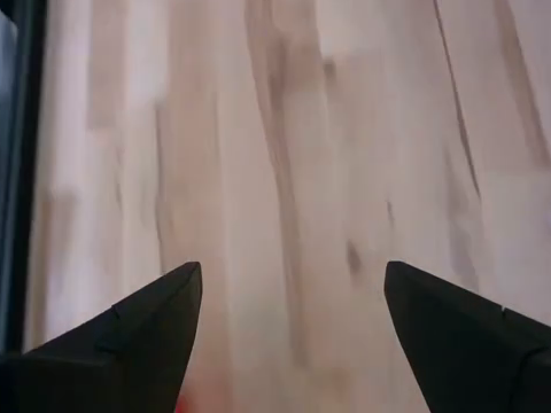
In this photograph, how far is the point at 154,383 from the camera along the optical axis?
7.1cm

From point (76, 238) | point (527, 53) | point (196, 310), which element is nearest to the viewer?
point (196, 310)

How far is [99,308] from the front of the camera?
291mm

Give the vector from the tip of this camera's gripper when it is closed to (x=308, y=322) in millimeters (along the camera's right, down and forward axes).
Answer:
(16, 58, 140)

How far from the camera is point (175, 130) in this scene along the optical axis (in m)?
0.307

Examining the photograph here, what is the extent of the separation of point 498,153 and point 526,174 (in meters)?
0.021

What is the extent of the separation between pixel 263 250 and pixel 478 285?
13.9 cm

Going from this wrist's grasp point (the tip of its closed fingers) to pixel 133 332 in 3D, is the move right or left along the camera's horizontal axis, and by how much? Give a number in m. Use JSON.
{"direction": "left", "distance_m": 0.031}

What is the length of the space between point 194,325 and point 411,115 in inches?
8.76

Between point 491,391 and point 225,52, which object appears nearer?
point 491,391

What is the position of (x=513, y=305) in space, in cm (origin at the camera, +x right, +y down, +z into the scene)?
(14.1, 5.9, 22.3)

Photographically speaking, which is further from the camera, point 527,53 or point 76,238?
point 76,238

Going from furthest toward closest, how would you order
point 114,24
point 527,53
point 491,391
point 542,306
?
point 114,24 → point 527,53 → point 542,306 → point 491,391

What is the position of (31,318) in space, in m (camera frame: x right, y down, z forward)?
(-0.207, 0.095, 0.304)

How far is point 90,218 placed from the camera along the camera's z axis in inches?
12.20

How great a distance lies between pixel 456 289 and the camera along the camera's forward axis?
8.6 centimetres

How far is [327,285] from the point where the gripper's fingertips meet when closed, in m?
0.149

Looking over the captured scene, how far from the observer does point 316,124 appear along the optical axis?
0.278 metres

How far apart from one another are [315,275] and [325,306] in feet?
0.070

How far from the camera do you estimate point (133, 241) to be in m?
0.295

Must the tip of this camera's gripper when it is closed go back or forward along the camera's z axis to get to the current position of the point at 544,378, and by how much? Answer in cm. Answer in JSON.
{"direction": "back", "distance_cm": 5.5}

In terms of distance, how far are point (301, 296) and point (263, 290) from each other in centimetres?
2.7

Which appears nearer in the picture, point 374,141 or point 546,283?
point 546,283

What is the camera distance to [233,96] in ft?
0.984

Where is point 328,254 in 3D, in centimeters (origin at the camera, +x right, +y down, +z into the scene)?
(3.6, 3.3, 25.6)

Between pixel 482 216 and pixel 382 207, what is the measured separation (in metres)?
0.060

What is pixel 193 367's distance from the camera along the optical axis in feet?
0.860
